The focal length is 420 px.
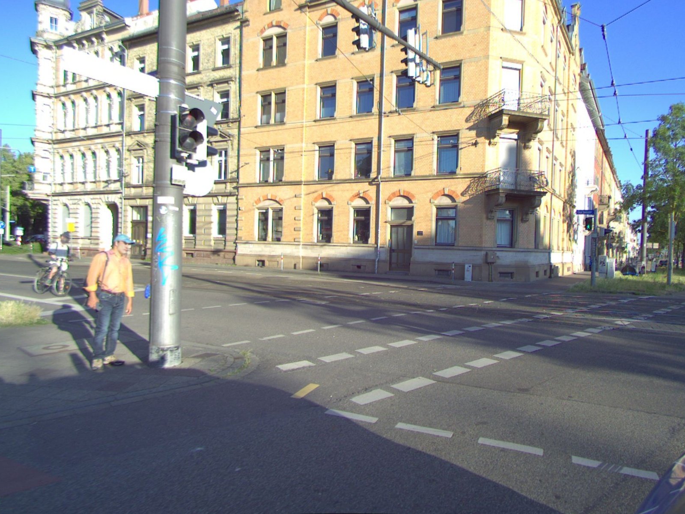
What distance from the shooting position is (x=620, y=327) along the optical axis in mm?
8934

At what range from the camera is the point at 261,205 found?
86.6 feet

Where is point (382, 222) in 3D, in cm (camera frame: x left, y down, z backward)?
(-216, -179, -2289)

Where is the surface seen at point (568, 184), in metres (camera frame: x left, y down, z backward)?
(-15.84, -4.85, -29.53)

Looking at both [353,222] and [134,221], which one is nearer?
[353,222]

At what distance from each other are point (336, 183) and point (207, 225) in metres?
9.80

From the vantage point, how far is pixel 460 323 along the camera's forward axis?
348 inches

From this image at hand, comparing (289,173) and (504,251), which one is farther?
(289,173)

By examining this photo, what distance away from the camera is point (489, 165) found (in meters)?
20.5

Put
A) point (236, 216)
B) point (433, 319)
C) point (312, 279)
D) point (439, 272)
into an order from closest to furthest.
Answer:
point (433, 319), point (312, 279), point (439, 272), point (236, 216)

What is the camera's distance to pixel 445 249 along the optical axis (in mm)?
21428

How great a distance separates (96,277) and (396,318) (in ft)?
19.6

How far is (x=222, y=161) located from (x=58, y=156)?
17789 millimetres

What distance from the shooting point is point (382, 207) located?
22.9m

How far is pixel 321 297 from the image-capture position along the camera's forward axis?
13047 mm

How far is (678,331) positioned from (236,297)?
10.7 metres

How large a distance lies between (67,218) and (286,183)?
60.9ft

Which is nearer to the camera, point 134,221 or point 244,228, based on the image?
point 244,228

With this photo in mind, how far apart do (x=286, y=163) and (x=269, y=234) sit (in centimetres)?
425

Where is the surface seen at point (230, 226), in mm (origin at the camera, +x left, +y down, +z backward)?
(7241, -1865, -27529)

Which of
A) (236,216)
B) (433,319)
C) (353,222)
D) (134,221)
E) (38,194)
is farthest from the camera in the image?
(38,194)

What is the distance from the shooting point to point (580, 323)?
9.22 m

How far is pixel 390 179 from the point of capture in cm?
2256
